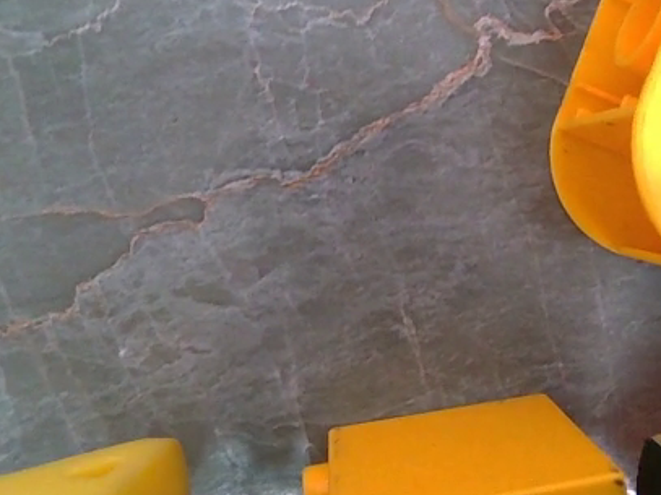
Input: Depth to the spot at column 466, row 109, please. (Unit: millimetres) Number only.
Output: 104
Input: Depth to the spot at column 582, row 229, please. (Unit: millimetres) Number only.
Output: 106
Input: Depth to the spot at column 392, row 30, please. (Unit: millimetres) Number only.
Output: 103
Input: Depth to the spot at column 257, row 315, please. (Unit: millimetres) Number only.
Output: 108
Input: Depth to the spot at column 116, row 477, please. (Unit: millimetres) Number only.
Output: 83
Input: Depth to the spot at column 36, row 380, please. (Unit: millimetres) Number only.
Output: 109
